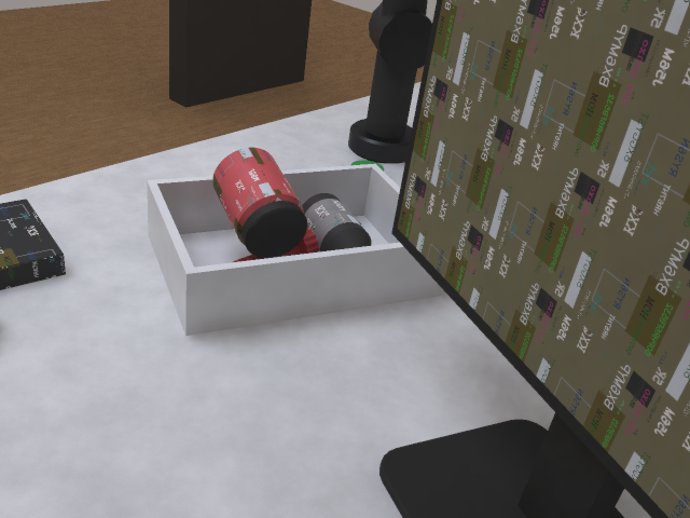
Which object lies further away from the lens, the surface at column 601, row 489 or the jar located at column 260, row 203?
Answer: The jar located at column 260, row 203.
Depth reading at the surface at column 211, row 328? (in centimetres) Roughly is fine. Don't use digits.
Answer: Seventy centimetres.
Tell me how far into the scene the surface at column 650, row 396 sits, measured from the camera. (in centimetres) Roughly is fine. Don't use digits.
Answer: Forty-one centimetres.
Nearer to camera: the surface at column 188, row 487, or the surface at column 155, row 339?
Answer: The surface at column 188, row 487.
distance from camera to the surface at column 408, row 427? (in centimetres) Roughly is fine. Don't use digits.
Answer: Sixty-three centimetres.
More than 160 centimetres between the camera and the surface at column 259, row 278?
Answer: No.
